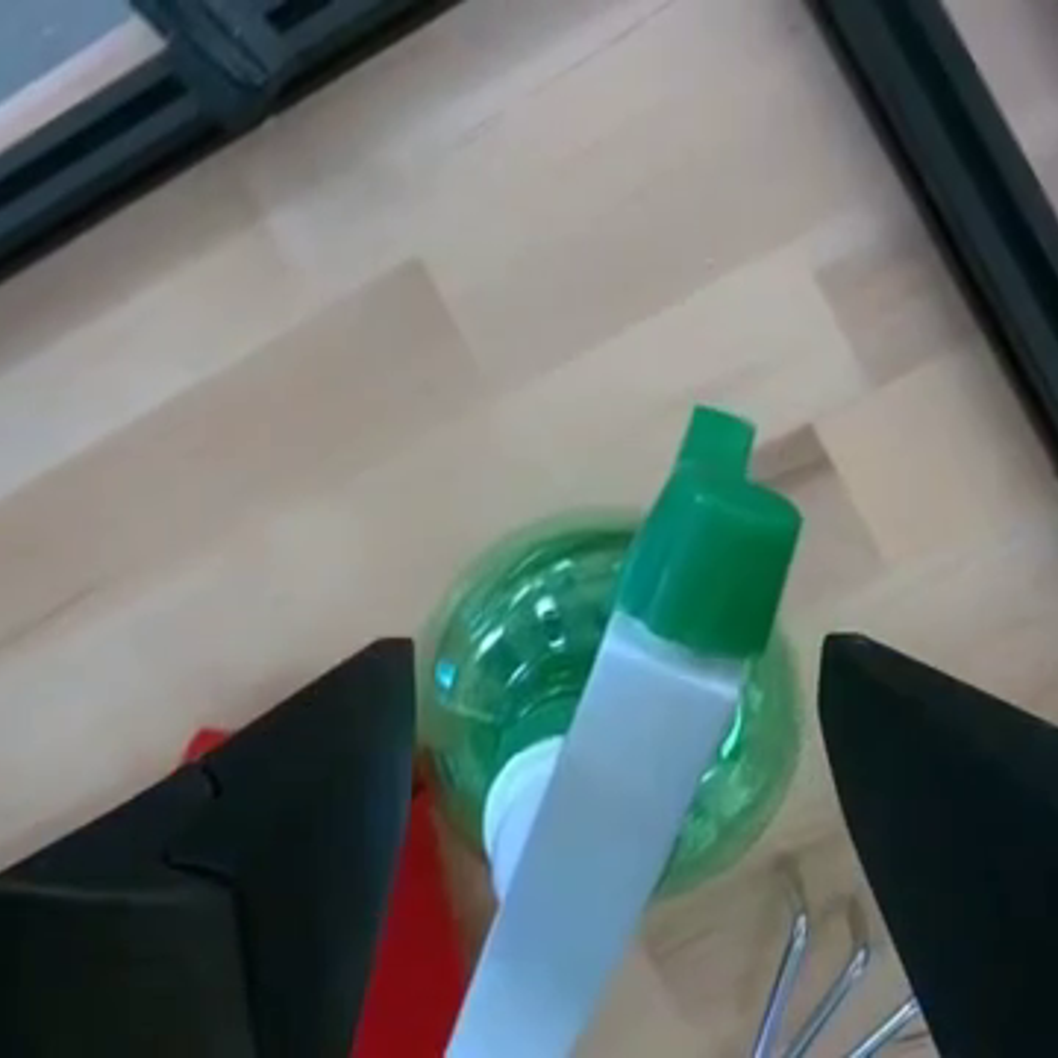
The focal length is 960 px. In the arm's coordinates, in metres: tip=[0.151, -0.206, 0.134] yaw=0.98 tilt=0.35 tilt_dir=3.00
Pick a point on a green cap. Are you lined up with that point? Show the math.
Green cap: pixel (712, 548)
Spot straight below the gripper: (640, 682)
Error right in the picture ≈ 0.008 m
Error up in the picture ≈ 0.017 m
Picture right, in the arm's axes = (cos(yaw), sin(yaw)) = (cos(0.98), sin(0.98)) = (0.557, 0.830)
Picture up, in the arm's axes = (-sin(yaw), cos(yaw)) = (-0.830, 0.557)
Move = error right × picture right + error up × picture up = 0.008 × (0.557, 0.830) + 0.017 × (-0.830, 0.557) = (-0.010, 0.016) m
New position = tip + move = (0.151, -0.206) + (-0.010, 0.016) = (0.141, -0.190) m
Length of the move = √((-0.010)² + 0.016²) = 0.019 m
Lined up (within 0.02 m)? 0.019 < 0.02, so yes
